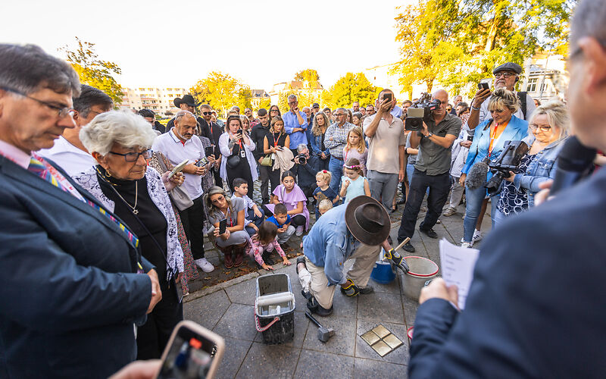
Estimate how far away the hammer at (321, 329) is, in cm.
247.9
